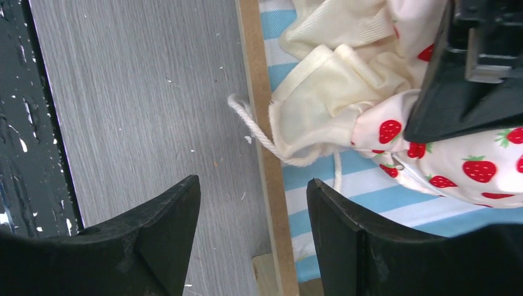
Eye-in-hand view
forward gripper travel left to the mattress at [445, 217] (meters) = 0.026
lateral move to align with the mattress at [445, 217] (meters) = 0.173 right
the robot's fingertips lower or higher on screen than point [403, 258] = higher
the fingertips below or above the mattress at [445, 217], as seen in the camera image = above
